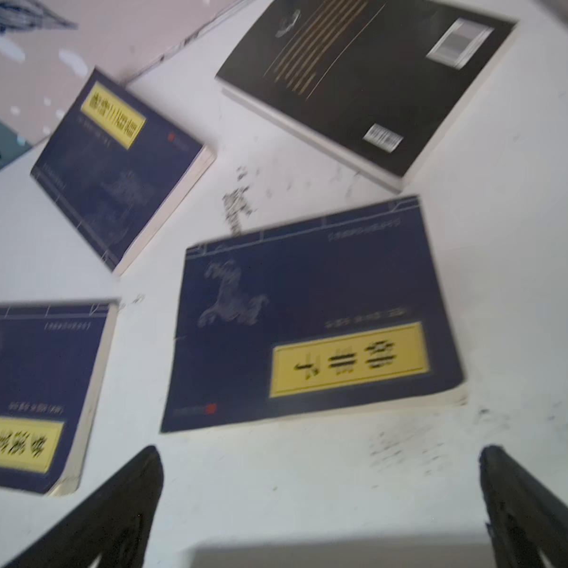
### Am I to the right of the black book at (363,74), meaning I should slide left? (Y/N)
N

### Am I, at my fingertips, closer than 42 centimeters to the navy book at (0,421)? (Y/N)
Y

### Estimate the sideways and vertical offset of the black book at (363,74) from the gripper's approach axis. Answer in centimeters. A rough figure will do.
right: 3 centimeters and up: 11 centimeters

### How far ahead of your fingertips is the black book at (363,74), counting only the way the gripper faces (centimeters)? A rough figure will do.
23 centimeters

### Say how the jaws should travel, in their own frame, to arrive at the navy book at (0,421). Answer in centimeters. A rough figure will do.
left: 26 centimeters, down: 12 centimeters and forward: 12 centimeters

